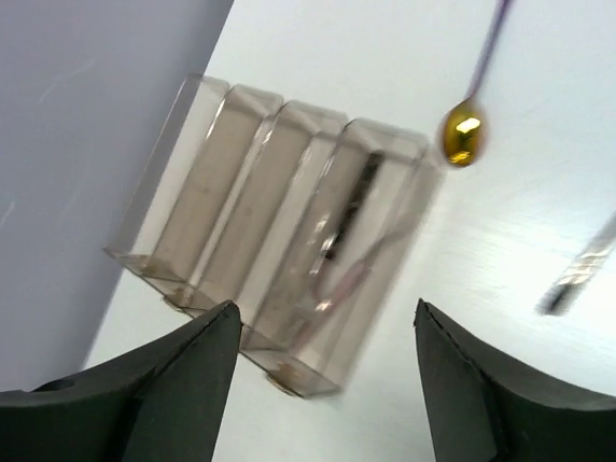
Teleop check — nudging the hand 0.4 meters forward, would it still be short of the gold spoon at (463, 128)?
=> no
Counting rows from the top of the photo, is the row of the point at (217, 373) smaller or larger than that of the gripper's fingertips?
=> larger
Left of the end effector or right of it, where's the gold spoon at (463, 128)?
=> right
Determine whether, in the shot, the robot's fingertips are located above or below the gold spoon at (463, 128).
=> below
